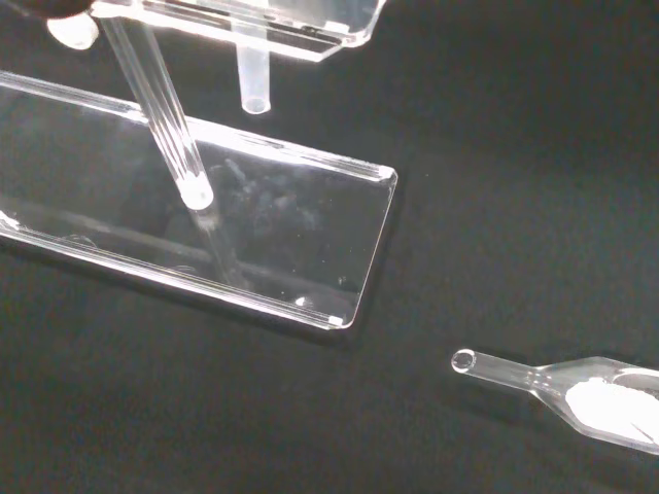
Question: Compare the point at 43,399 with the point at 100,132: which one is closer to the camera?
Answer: the point at 43,399

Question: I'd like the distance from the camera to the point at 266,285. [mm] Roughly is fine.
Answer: 321 mm

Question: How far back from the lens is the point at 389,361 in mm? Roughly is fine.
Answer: 304 mm

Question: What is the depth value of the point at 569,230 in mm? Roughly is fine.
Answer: 334 mm

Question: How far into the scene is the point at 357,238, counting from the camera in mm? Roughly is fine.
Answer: 332 mm

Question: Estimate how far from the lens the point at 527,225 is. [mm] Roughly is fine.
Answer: 335 mm

